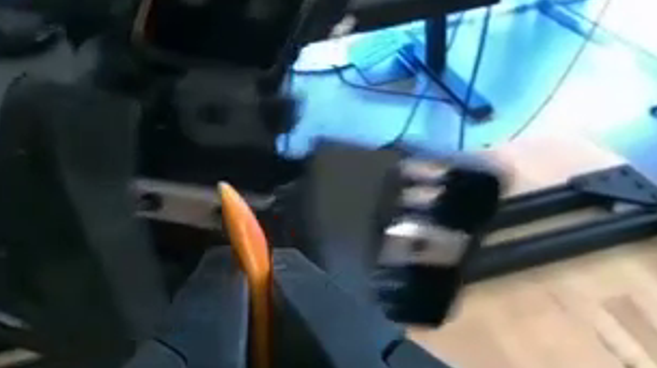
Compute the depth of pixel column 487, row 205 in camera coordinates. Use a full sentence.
Looking through the camera, pixel column 487, row 205 is about 214 millimetres away.
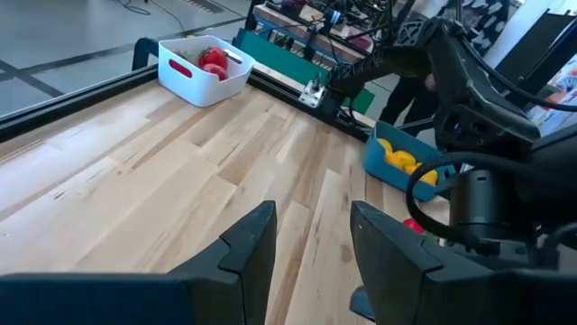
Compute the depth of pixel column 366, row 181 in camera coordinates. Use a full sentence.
Looking through the camera, pixel column 366, row 181 is about 625 millimetres away.
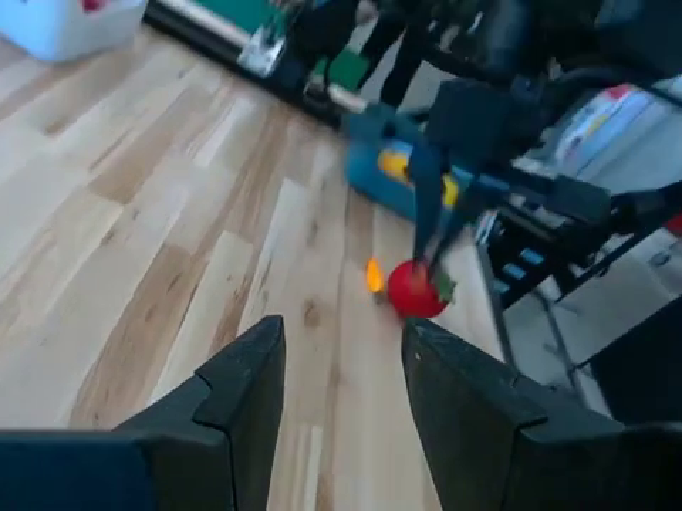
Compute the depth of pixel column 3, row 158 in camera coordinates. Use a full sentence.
Looking through the camera, pixel column 3, row 158 is about 366 millimetres away.
